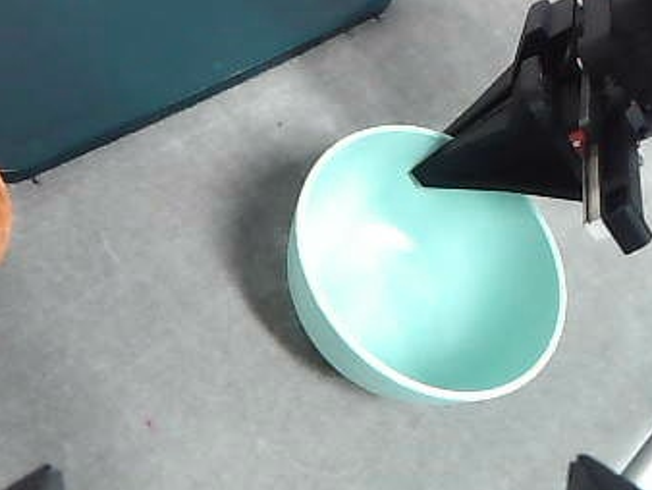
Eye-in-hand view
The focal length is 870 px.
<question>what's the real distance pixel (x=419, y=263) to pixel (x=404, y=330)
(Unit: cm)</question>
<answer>Estimated: 3.7 centimetres.</answer>
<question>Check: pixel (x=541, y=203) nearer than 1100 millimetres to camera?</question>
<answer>Yes</answer>
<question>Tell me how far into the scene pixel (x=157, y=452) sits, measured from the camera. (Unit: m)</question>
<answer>It's roughly 0.325 metres from the lens.</answer>
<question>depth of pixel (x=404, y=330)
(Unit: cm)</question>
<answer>About 39.3 centimetres from the camera.</answer>
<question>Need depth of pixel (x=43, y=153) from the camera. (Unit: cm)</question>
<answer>Roughly 35.9 centimetres.</answer>
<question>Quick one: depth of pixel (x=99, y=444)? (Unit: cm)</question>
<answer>Maybe 31.9 centimetres.</answer>
